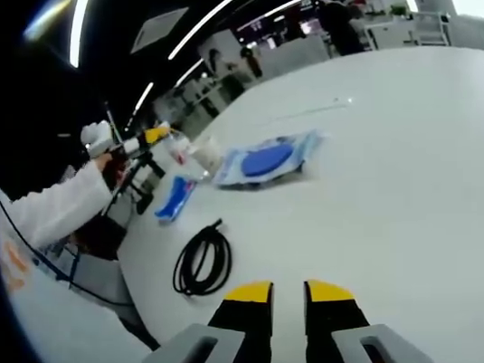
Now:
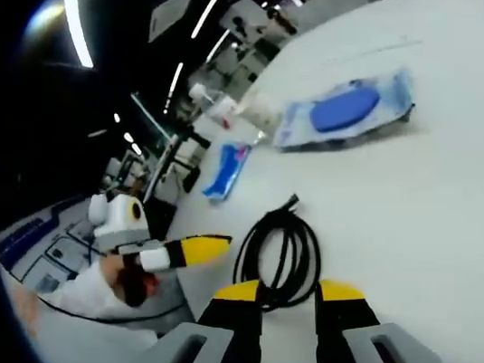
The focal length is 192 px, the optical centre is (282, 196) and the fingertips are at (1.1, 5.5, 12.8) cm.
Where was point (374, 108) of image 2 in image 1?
[285, 161]
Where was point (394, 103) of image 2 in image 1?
[297, 159]
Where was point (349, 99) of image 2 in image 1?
[271, 152]
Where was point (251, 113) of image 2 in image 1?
[201, 155]
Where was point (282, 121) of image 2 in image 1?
[222, 164]
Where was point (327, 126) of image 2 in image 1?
[251, 172]
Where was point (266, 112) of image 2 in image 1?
[212, 155]
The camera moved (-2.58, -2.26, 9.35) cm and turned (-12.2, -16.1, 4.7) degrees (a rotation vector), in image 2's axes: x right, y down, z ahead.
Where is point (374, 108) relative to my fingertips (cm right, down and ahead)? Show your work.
In image 1: (285, 161)
Lens distortion: too large to triangulate
Depth by eye ≈ 18.9 cm
Right of the camera ≈ 10.8 cm
Down from the camera ≈ -10.3 cm
Offset = (right, down, depth) − fingertips = (10.8, -10.3, 18.9) − (1.1, 5.5, 12.8) = (9.7, -15.8, 6.1) cm
Between the fingers? no
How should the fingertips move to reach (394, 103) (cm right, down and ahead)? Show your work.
In image 1: (297, 159)
Lens distortion: too large to triangulate
Depth by eye ≈ 15.9 cm
Right of the camera ≈ 11.8 cm
Down from the camera ≈ -9.7 cm
Offset = (right, down, depth) − fingertips = (11.8, -9.7, 15.9) − (1.1, 5.5, 12.8) = (10.7, -15.2, 3.1) cm
Between the fingers? no
